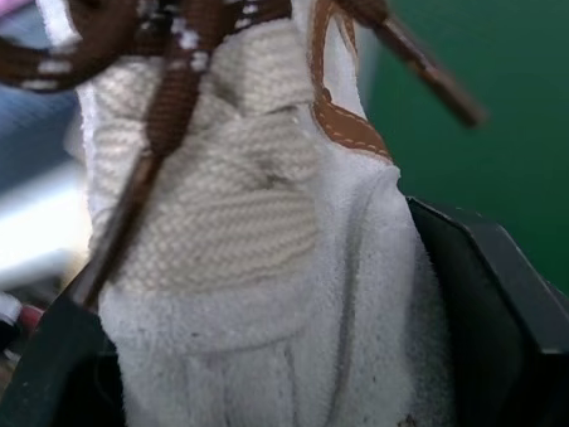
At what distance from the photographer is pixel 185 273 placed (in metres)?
0.057

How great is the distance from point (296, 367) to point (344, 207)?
2.4 centimetres

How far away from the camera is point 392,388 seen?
2.86 inches

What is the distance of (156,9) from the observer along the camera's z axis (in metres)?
0.057

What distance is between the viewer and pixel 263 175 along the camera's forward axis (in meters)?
0.062

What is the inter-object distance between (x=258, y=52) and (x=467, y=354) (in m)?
0.052

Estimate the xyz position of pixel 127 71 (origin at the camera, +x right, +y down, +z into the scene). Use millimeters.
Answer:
(-19, -17, 58)

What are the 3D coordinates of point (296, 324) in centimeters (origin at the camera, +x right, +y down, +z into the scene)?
(0.1, 1.4, 6.3)

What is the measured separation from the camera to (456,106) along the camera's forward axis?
72 millimetres

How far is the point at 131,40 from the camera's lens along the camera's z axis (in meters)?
0.057

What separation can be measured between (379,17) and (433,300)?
0.044 meters

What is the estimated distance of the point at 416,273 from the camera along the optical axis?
0.260ft

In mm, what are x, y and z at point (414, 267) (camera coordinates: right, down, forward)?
(20, 8, 79)

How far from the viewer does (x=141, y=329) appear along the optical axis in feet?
0.186

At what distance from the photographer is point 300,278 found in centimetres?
6.4

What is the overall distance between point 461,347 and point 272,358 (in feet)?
0.102
